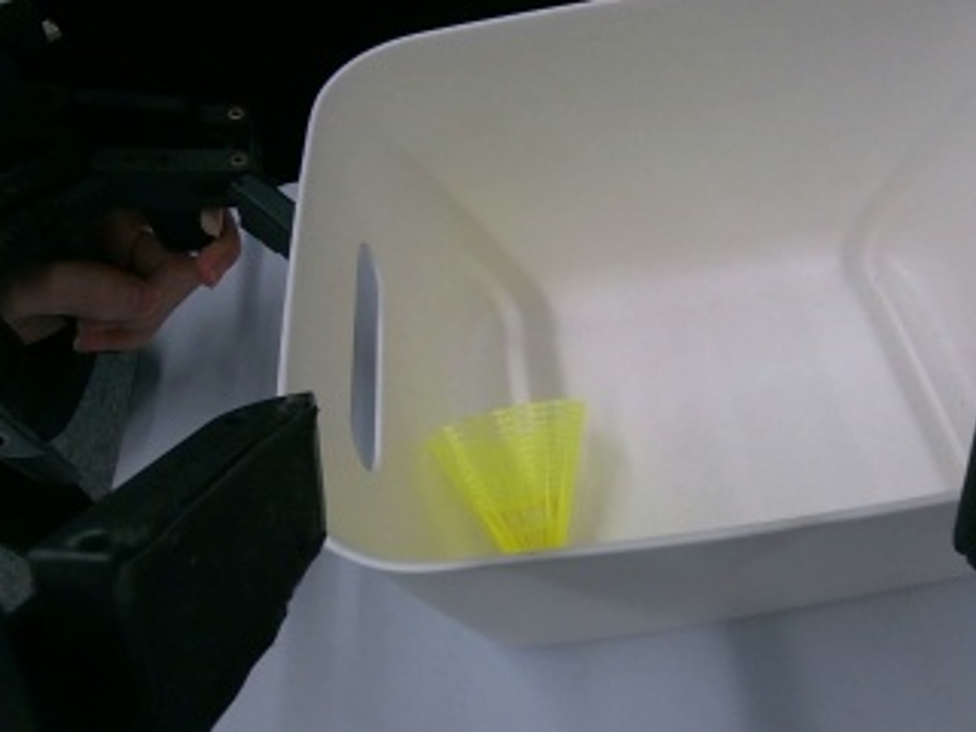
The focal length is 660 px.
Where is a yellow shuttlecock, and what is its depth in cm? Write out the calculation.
Pixel: (507, 452)
Edges: (449, 475), (574, 475)
Apparent span = 574 - 449 = 125 px
Real span ~ 4.8 cm
Depth = focal length * real span / apparent span = 660 * 4.8 / 125 = 25.3 cm
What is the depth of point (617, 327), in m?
0.33
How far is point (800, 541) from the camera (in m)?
0.14
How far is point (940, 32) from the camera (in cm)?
25.2
